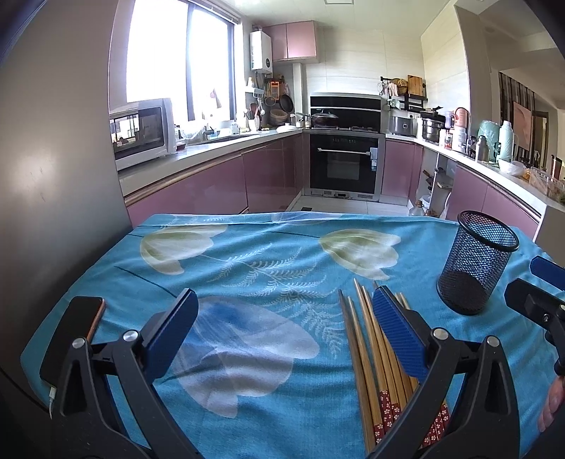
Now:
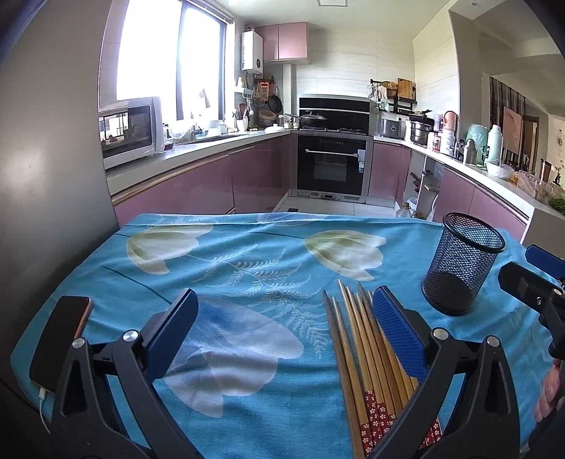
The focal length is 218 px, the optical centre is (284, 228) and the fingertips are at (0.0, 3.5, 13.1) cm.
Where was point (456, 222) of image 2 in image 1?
[470, 221]
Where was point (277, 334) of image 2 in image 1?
[292, 334]
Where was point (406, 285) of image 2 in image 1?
[421, 284]
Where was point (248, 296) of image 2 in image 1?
[263, 295]
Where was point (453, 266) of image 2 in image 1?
[468, 265]
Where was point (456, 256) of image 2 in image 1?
[470, 255]
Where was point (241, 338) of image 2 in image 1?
[256, 338]
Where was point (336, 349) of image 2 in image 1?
[352, 349]
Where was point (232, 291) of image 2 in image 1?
[247, 290]
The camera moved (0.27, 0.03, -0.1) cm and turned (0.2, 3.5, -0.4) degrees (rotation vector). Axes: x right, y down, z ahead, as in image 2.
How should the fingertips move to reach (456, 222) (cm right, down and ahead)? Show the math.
Same point in image 1: (470, 221)
Lens distortion: too large to triangulate
Depth ≈ 20.9 cm
Right of the camera ≈ 21.3 cm
Down from the camera ≈ -0.7 cm
Offset = (right, down, depth) − fingertips = (21.3, -0.7, 20.9) − (0.0, 3.5, 13.1) = (21.3, -4.2, 7.8) cm
Is that point where the fingertips would close? no
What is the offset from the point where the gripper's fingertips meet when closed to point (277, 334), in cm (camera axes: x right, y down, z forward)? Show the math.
Same point in image 1: (292, 334)
Lens distortion: small
With the camera's turn undone = (292, 334) rotated by (-0.2, -3.5, 0.4) degrees = (278, 335)
Disparity in x = 278 − 277 = 1 px, too small to triangulate
Depth ≈ 19.1 cm
Right of the camera ≈ -0.7 cm
Down from the camera ≈ 10.2 cm
Offset = (right, down, depth) − fingertips = (-0.7, 10.2, 19.1) − (0.0, 3.5, 13.1) = (-0.7, 6.7, 6.0) cm
Is that point where the fingertips would close? no
